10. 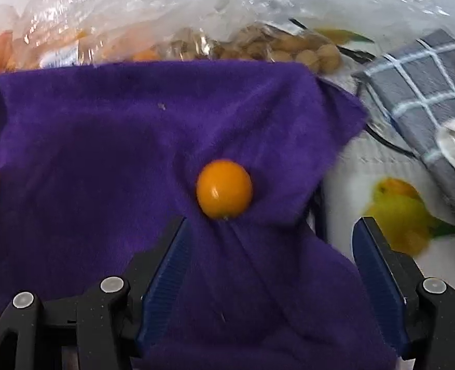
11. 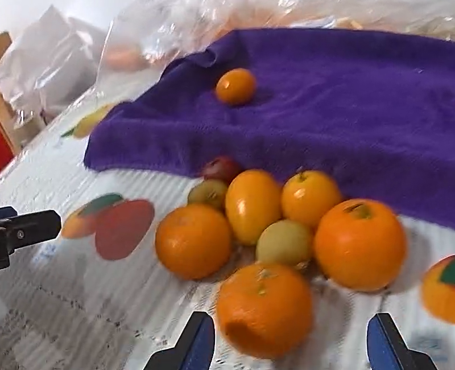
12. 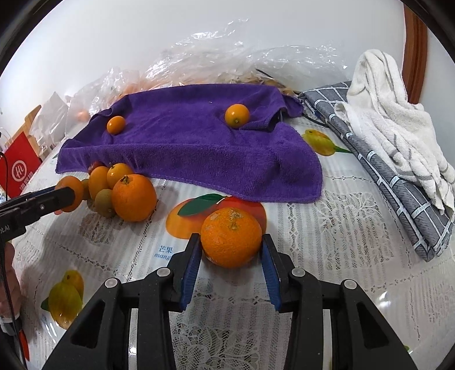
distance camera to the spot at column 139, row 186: 13.3 centimeters
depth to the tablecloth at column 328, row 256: 11.2 centimeters
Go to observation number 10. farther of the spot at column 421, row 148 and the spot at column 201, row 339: The spot at column 421, row 148
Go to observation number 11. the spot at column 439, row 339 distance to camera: 11.9 centimeters
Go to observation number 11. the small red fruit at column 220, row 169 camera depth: 21.4 centimeters
